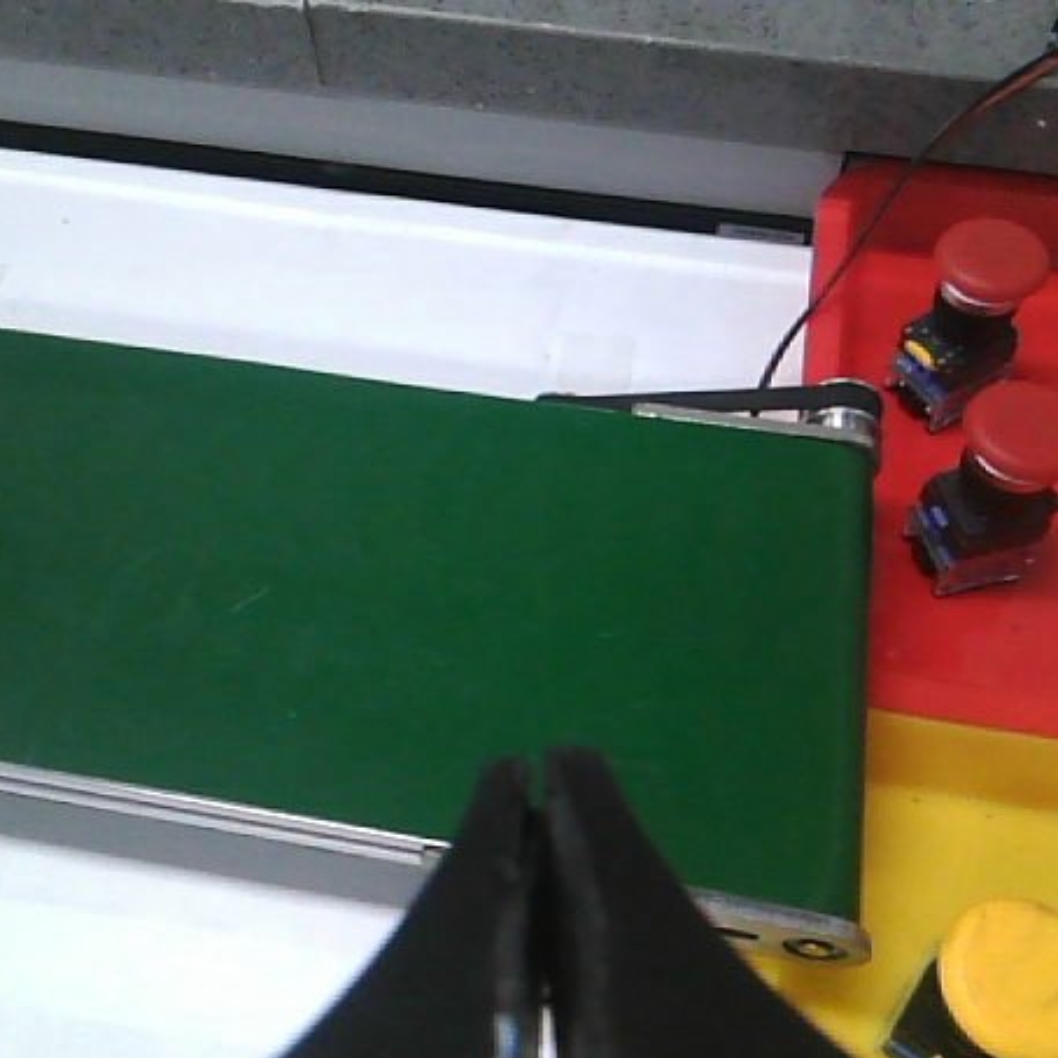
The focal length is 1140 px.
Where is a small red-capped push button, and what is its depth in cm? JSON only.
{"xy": [1028, 432], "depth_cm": 35.4}
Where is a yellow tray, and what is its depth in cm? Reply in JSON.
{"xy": [975, 814], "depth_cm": 36.5}
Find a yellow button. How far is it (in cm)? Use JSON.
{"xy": [1021, 977], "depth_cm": 26.5}
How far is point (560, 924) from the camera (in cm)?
8.7
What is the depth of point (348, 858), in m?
0.316
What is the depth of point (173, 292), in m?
0.499
